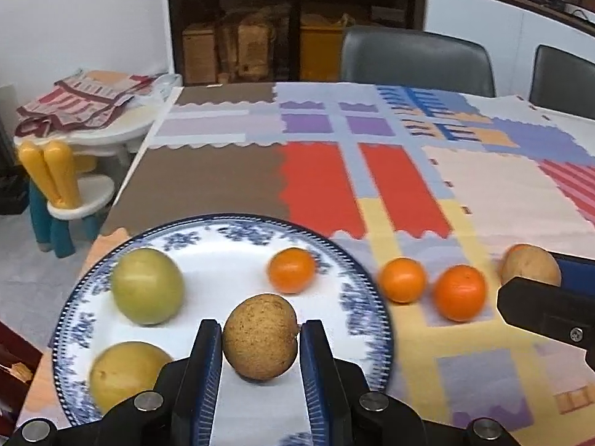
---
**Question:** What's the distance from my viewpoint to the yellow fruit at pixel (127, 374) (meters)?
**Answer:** 0.163 meters

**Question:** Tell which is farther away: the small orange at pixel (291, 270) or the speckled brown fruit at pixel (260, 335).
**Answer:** the small orange

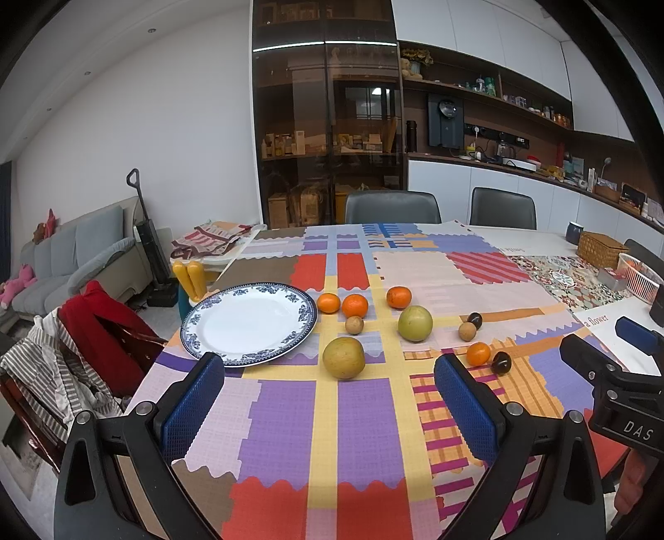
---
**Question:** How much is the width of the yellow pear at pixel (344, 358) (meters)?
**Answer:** 0.048 meters

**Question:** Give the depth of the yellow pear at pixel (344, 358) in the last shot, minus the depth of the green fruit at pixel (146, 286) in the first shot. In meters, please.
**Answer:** 0.044 meters

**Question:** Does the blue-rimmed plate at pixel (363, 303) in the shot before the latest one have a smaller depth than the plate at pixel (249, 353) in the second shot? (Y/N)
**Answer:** Y

